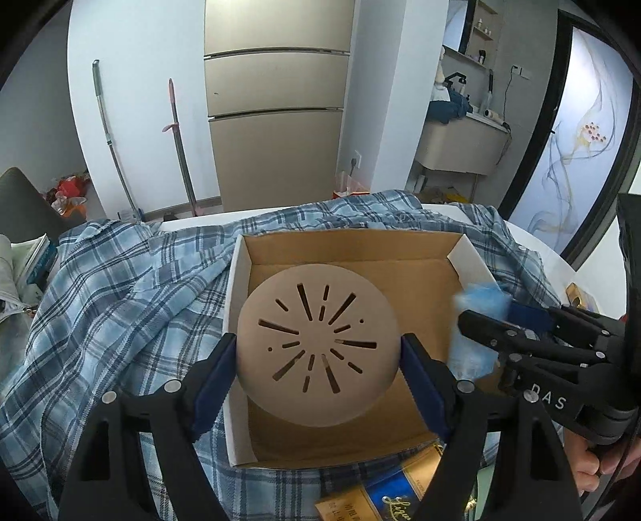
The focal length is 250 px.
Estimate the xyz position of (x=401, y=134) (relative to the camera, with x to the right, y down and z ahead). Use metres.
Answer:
(0.406, -0.688, 1.061)

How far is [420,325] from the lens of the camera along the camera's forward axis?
0.211 meters

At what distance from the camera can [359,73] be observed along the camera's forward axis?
103.6cm

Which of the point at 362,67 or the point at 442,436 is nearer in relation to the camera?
the point at 442,436

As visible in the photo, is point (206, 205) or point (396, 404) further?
point (206, 205)

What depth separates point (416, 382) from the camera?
0.284 feet

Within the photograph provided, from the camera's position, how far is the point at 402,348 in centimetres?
10.7

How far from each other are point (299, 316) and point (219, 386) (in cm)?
4.8

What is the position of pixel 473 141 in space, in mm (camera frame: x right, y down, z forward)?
(932, -785, 1140)

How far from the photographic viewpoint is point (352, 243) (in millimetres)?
238

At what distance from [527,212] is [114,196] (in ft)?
9.761

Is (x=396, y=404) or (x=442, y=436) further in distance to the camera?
(x=396, y=404)

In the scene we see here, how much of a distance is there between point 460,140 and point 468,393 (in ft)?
5.031

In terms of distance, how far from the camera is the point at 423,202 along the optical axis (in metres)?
1.751

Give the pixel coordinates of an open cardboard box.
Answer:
(232,320)

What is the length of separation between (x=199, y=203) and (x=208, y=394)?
164.4cm

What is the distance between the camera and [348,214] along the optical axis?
30.9cm

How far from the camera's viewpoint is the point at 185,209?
1453 millimetres
